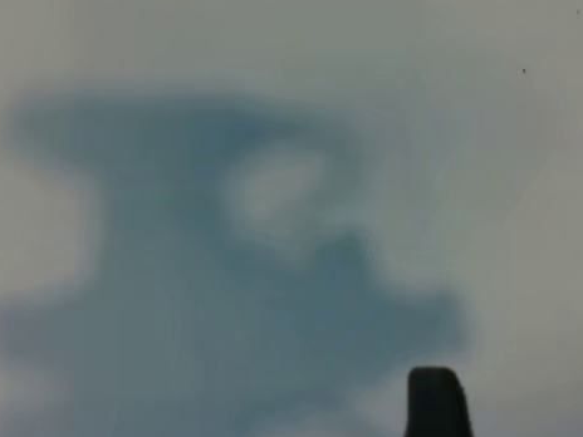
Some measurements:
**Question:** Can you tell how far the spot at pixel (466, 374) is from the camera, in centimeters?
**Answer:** 20.2 cm.

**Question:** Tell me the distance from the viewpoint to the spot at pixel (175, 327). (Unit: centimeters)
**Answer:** 20.5 cm.

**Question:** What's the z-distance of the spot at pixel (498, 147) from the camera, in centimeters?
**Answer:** 21.7 cm.

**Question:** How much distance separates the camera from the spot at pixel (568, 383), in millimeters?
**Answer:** 201 mm.

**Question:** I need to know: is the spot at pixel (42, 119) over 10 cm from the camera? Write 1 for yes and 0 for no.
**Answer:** 1

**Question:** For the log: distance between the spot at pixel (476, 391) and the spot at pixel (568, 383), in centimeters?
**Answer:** 2.9 cm.

